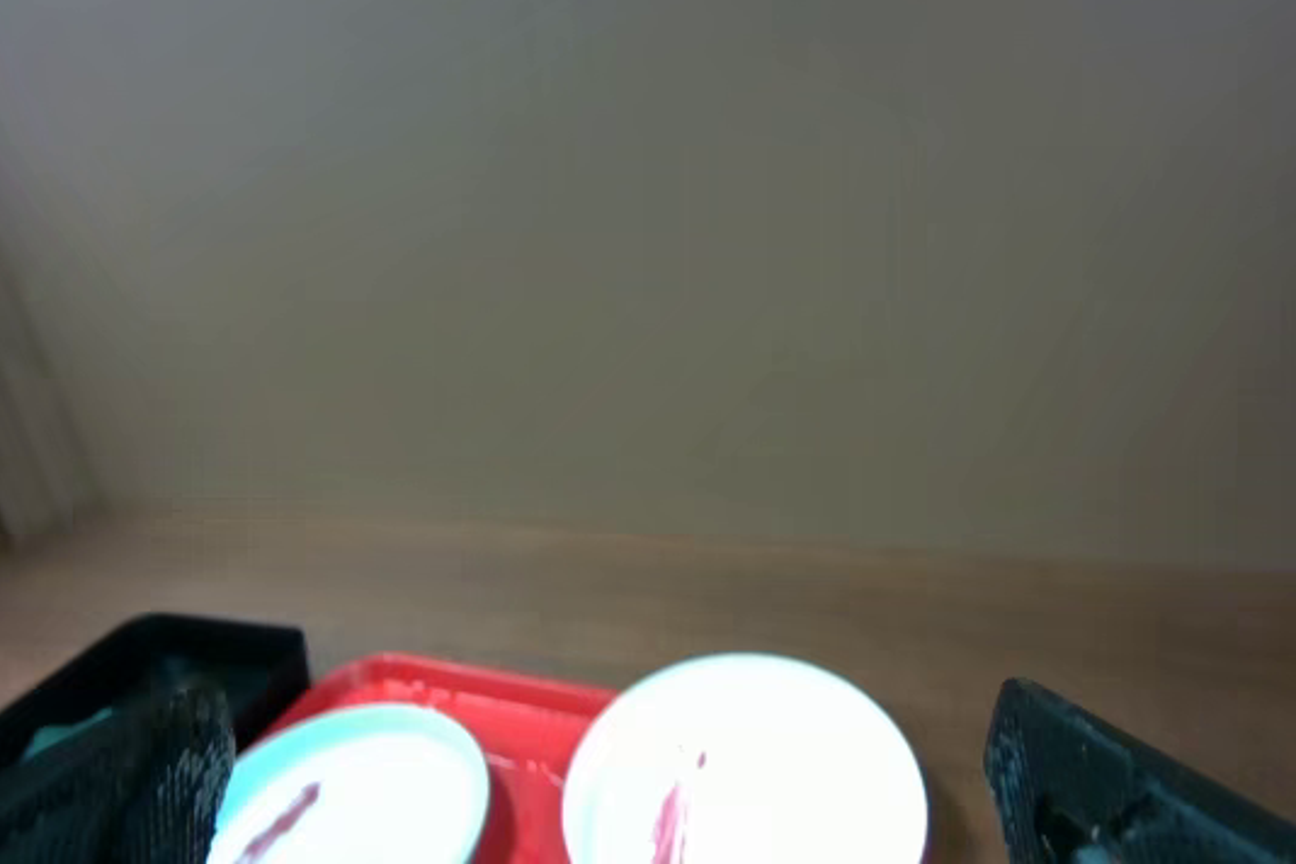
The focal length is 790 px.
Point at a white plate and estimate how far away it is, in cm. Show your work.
Location: (743, 741)
Opposite edges: (576, 759), (913, 759)
Size in pixels = 913 - 576 = 337 px
Real size ≈ 18.0 cm
Depth = focal length × real size / size in pixels = 790 × 18.0 / 337 = 42.2 cm
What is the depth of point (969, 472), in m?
0.604
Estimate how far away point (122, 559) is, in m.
0.832
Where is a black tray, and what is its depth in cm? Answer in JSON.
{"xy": [161, 649], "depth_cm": 63.5}
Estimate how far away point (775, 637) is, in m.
0.566
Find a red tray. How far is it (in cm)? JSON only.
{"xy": [527, 714], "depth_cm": 52.2}
